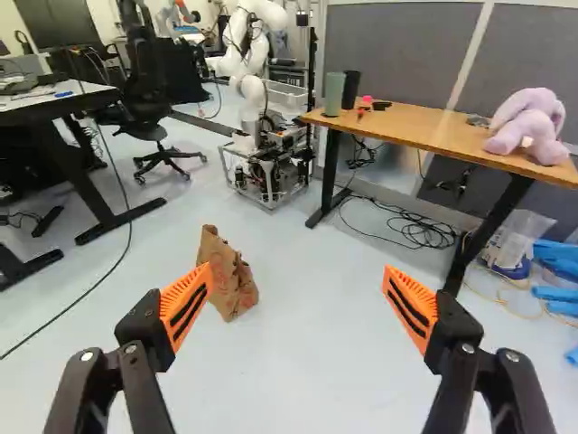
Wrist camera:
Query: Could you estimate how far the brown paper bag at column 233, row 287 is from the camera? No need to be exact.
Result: 912 millimeters.
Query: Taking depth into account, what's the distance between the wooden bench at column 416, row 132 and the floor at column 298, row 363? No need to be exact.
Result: 1068 millimeters.
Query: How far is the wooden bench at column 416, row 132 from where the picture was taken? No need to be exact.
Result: 899 millimeters.
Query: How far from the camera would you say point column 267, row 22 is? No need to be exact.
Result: 1112 millimeters.
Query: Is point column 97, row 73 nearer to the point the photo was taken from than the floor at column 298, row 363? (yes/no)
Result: No.
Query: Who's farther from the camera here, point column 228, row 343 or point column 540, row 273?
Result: Point column 540, row 273.
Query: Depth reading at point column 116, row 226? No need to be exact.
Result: 1472 millimeters.
